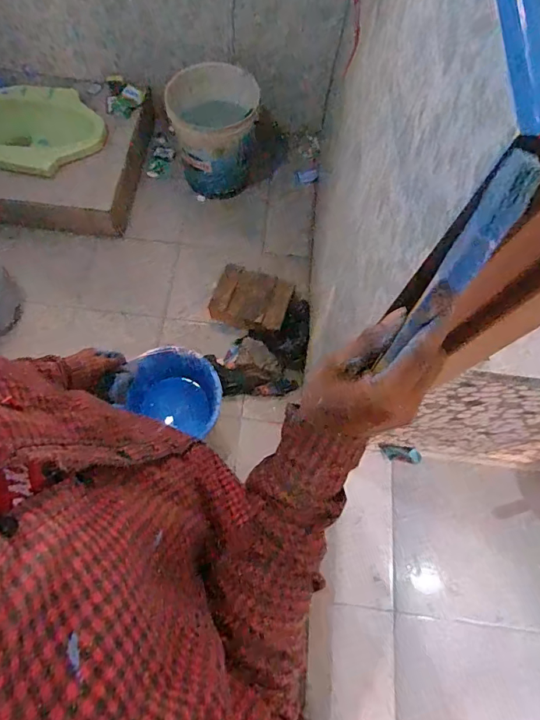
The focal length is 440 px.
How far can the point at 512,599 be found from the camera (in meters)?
1.340

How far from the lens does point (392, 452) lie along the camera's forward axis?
4.508 feet

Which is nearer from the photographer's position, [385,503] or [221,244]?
[385,503]

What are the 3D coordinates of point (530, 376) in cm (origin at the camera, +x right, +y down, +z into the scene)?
(39.2, 1.6, 69.1)

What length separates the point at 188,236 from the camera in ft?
4.999

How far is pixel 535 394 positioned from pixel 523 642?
0.862 meters

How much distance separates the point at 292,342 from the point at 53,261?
0.828m

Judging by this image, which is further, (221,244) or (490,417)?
(221,244)

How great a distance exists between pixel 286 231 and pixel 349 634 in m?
1.201

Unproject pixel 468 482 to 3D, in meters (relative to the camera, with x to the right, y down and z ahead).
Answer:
(0.614, 0.363, 1.473)

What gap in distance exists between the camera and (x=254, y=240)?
1.539 metres

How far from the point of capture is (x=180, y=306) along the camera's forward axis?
147.2cm

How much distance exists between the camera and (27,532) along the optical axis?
7.57 inches

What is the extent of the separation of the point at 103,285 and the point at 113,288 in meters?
0.036

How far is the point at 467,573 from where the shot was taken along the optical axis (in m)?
1.396

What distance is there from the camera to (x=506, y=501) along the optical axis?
141.8cm

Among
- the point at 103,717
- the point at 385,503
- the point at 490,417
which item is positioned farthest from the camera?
the point at 385,503

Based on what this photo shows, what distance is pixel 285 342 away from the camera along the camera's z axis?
133.1 cm

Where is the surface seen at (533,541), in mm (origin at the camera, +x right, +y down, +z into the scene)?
(737, 491, 1360)

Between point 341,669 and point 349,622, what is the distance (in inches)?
3.97

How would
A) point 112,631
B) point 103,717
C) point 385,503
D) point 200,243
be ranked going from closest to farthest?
point 103,717
point 112,631
point 385,503
point 200,243

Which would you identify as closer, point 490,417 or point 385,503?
point 490,417

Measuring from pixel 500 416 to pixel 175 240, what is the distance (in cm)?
114.3
